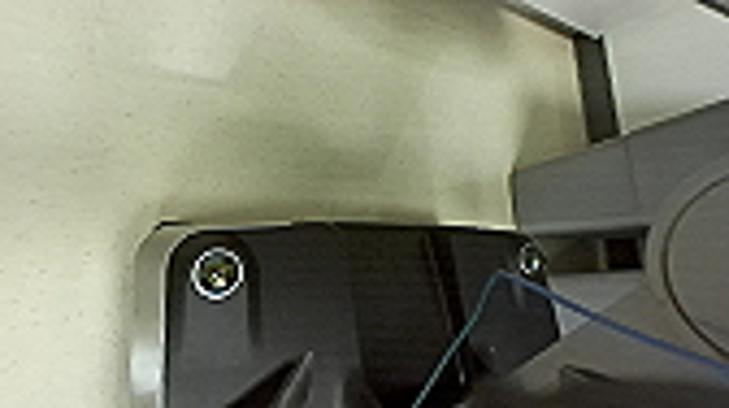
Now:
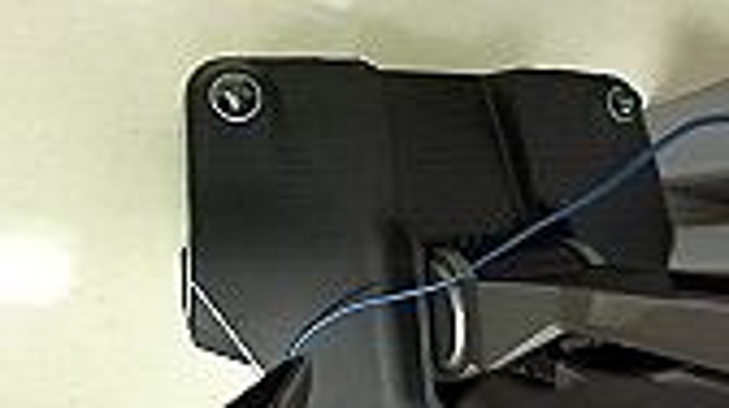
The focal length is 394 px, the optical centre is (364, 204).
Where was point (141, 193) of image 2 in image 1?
[64, 328]
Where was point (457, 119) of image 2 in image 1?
[405, 271]
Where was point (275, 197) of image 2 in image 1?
[250, 375]
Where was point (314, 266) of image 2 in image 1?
out of view
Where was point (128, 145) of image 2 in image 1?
[54, 273]
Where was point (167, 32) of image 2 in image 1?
[112, 151]
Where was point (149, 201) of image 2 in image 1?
[74, 337]
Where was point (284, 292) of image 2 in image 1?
out of view
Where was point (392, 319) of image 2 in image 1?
out of view
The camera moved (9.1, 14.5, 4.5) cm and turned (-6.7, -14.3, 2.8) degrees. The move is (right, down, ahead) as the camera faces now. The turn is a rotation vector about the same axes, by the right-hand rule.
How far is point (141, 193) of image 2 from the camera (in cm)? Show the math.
In image 1: (64, 328)
Lens distortion: small
Corrected for the turn = (64, 328) rotated by (6.7, 14.3, -2.8) degrees = (207, 276)
Parallax in y = 276 - 193 = 83 px
Pixels from centre = 276 - 204 = 72 px
Depth = (focal length * move down - pixels from centre * move ahead) / parallax = (394 * 14.5 - 72 * 4.5) / 83 = (5713 - 324) / 83 = 5389 / 83 = 64.9 cm
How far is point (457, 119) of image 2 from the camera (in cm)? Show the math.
In image 1: (405, 271)
Lens distortion: small
Corrected for the turn = (405, 271) rotated by (6.7, 14.3, -2.8) degrees = (510, 222)
Parallax in y = 222 - 119 = 103 px
Pixels from centre = 222 - 204 = 18 px
Depth = (focal length * move down - pixels from centre * move ahead) / parallax = (394 * 14.5 - 18 * 4.5) / 103 = (5713 - 81) / 103 = 5632 / 103 = 54.7 cm
